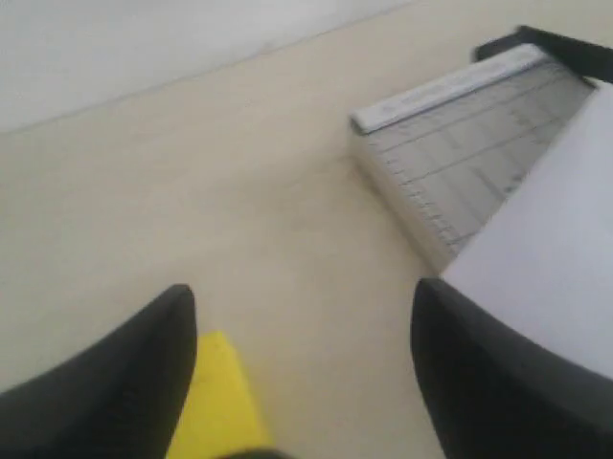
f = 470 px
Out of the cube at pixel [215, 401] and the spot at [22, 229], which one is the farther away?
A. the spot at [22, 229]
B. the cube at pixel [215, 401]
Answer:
A
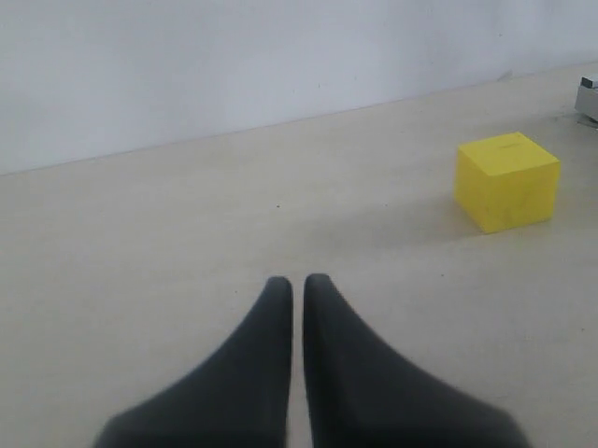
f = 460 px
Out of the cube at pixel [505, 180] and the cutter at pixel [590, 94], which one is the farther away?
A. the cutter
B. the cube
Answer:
A
